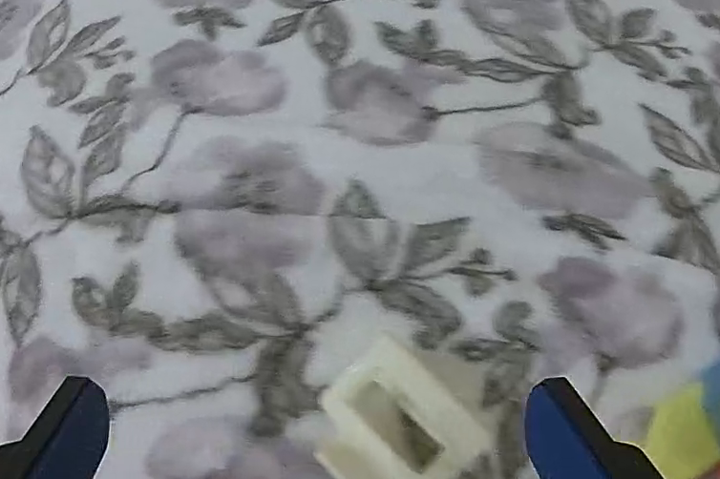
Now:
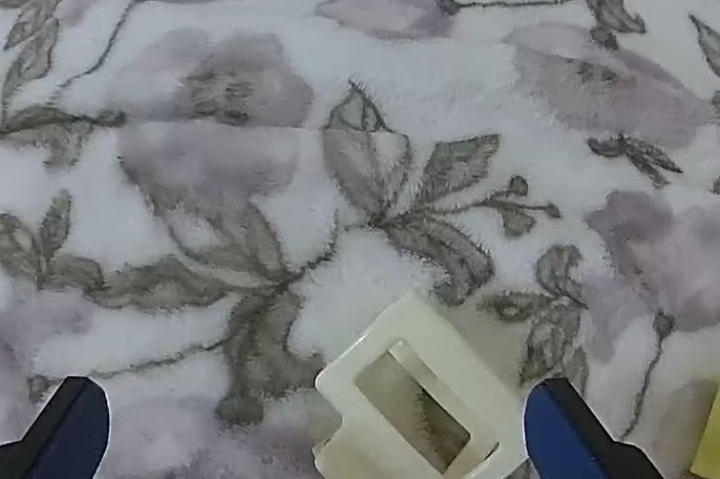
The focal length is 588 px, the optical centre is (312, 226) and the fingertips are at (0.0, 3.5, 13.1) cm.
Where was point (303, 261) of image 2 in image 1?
[314, 316]
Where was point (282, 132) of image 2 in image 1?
[299, 218]
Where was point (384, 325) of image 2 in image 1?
[369, 361]
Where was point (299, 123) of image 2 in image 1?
[312, 212]
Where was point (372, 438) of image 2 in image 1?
[365, 448]
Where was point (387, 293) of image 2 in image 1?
[375, 338]
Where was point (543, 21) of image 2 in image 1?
[509, 121]
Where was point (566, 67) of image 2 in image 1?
[524, 160]
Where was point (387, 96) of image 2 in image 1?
[379, 190]
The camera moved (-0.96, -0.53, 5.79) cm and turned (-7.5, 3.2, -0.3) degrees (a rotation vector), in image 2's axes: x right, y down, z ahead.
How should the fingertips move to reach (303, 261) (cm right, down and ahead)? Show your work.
Same point in image 1: (314, 316)
Lens distortion: small
Corrected for the turn = (314, 316) rotated by (7.5, -3.2, 0.3) degrees = (281, 238)
Disparity in y = 238 - 261 = -23 px
Pixels from centre = 238 - 226 = 12 px
Depth = (focal length * move down - pixels from centre * move ahead) / disparity = (588 * (-0.53) - 12 * 5.79) / (-23) = (-311.64 - 69.48) / (-23) = -381.12 / (-23) = 16.6 cm
Right of the camera = (x - centre x) * depth / focal length = (303 - 312) * 16.6 / 588 = -0.3 cm
Down from the camera = (y - centre y) * depth / focal length = (261 - 226) * 16.6 / 588 = 1.0 cm
From the fingertips = (right, down, depth) - fingertips = (-0.3, 1.0, 16.6) - (0.0, 3.5, 13.1) = (-0.3, -2.5, 3.5) cm
Would the fingertips close on that exact spot? no
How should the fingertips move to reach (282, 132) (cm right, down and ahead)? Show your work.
Same point in image 1: (299, 218)
Lens distortion: small
Corrected for the turn = (299, 218) rotated by (7.5, -3.2, 0.3) degrees = (266, 140)
Disparity in x = 266 - 282 = -16 px
Pixels from centre = 266 - 312 = -46 px
Depth = (focal length * move right - pixels from centre * move ahead) / disparity = (588 * (-0.96) - (-46) * 5.79) / (-16) = (-564.48 - (-266.34)) / (-16) = -298.14 / (-16) = 18.6 cm
Right of the camera = (x - centre x) * depth / focal length = (282 - 312) * 18.6 / 588 = -0.9 cm
Down from the camera = (y - centre y) * depth / focal length = (132 - 226) * 18.6 / 588 = -3.0 cm
From the fingertips = (right, down, depth) - fingertips = (-0.9, -3.0, 18.6) - (0.0, 3.5, 13.1) = (-0.9, -6.5, 5.5) cm
Would the fingertips close on that exact spot? no
